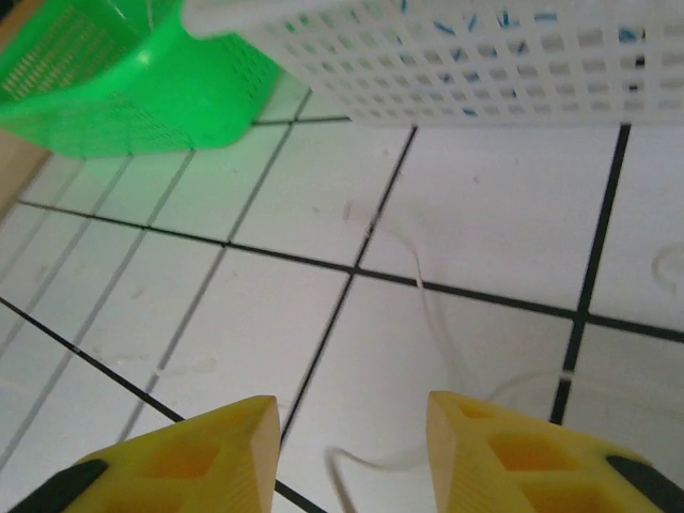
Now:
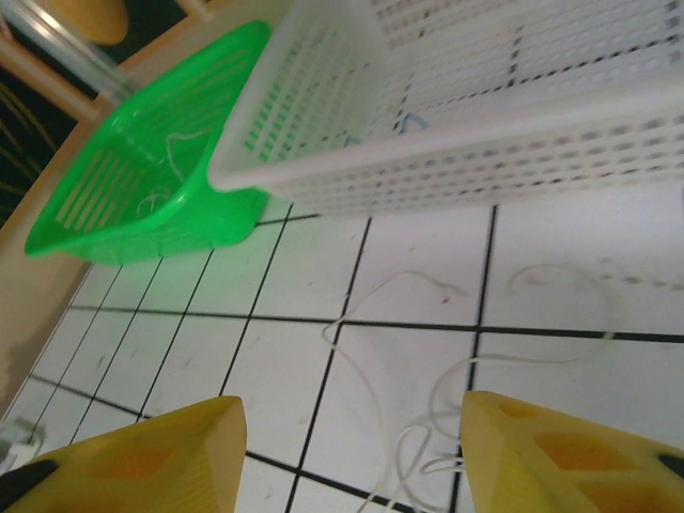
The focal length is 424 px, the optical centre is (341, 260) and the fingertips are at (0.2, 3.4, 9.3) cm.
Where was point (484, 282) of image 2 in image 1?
[597, 245]
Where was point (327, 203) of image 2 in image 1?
[351, 95]
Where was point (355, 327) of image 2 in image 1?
[376, 281]
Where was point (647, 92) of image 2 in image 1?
out of view
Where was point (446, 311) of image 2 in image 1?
[527, 280]
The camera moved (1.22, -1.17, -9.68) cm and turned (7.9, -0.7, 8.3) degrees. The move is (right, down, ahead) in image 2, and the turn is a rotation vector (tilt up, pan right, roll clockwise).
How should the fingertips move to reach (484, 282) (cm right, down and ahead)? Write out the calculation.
In image 1: (597, 245)
Lens distortion: small
Corrected for the turn = (597, 245) rotated by (-7.9, 0.7, -8.3) degrees = (603, 266)
Parallax in x = 603 - 484 = 119 px
Pixels from centre = 603 - 341 = 262 px
Depth = (focal length × move right - pixels from centre × move ahead) / parallax = (424 × 1.22 - 262 × (-9.68)) / 119 = (517.28 - (-2536.16)) / 119 = 3053.44 / 119 = 25.7 cm
Right of the camera = (x - centre x) × depth / focal length = (484 - 341) × 25.7 / 424 = 8.7 cm
Down from the camera = (y - centre y) × depth / focal length = (282 - 260) × 25.7 / 424 = 1.3 cm
Offset = (right, down, depth) - fingertips = (8.7, 1.3, 25.7) - (0.2, 3.4, 9.3) = (8.5, -2.1, 16.4) cm
Would the fingertips close on that exact spot? no
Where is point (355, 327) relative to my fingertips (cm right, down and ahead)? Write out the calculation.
In image 1: (376, 281)
Lens distortion: small
Corrected for the turn = (376, 281) rotated by (-7.9, 0.7, -8.3) degrees = (389, 334)
Parallax in x = 389 - 355 = 34 px
Pixels from centre = 389 - 341 = 48 px
Depth = (focal length × move right - pixels from centre × move ahead) / parallax = (424 × 1.22 - 48 × (-9.68)) / 34 = (517.28 - (-464.64)) / 34 = 981.92 / 34 = 28.9 cm
Right of the camera = (x - centre x) × depth / focal length = (355 - 341) × 28.9 / 424 = 1.0 cm
Down from the camera = (y - centre y) × depth / focal length = (327 - 260) × 28.9 / 424 = 4.6 cm
Offset = (right, down, depth) - fingertips = (1.0, 4.6, 28.9) - (0.2, 3.4, 9.3) = (0.8, 1.2, 19.6) cm
Would the fingertips close on that exact spot? no
